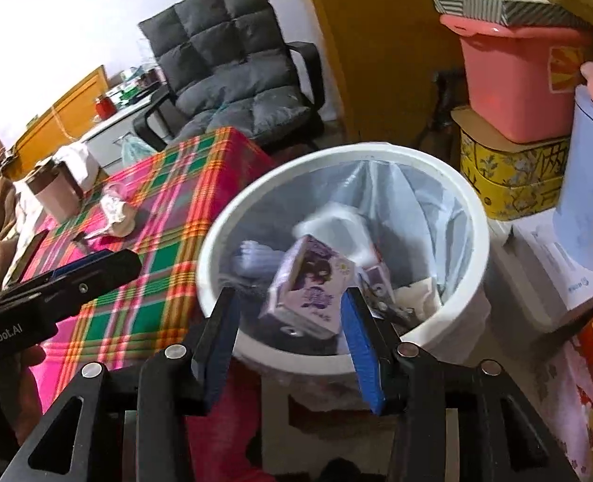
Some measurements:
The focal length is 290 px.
Prompt: How far is the purple carton at (308, 293) from me, looking through this camera (m)? Use a full sentence.
Response: Relative to the camera, the purple carton at (308, 293) sits at a depth of 0.204 metres.

Prompt: Give me the range from the camera to the pink cup at (54, 195). I need it in m. Use a full sentence.
Response: Along the camera's viewing axis, the pink cup at (54, 195) is 0.439 metres out.

Prompt: Checking: how far is the pink cup at (54, 195) from the purple carton at (308, 293) (m)? Use a full sentence.
Response: The 3D distance between the pink cup at (54, 195) and the purple carton at (308, 293) comes to 0.573 metres.

Prompt: the camera and point (484, 196) less than 1.2 metres apart? Reply YES or NO.
Response: YES

Prompt: please estimate depth for the bin at (224, 242)
I need it in m. Use a full sentence.
Response: From the viewpoint of this photo, the bin at (224, 242) is 0.269 metres away.

Prompt: Depth of point (331, 156) from the viewer (m)? Use a full sentence.
Response: Relative to the camera, point (331, 156) sits at a depth of 0.308 metres.

Prompt: camera to point (237, 418) distance pls
I need it in m. Use a full sentence.
Response: The range from the camera to point (237, 418) is 0.209 metres.

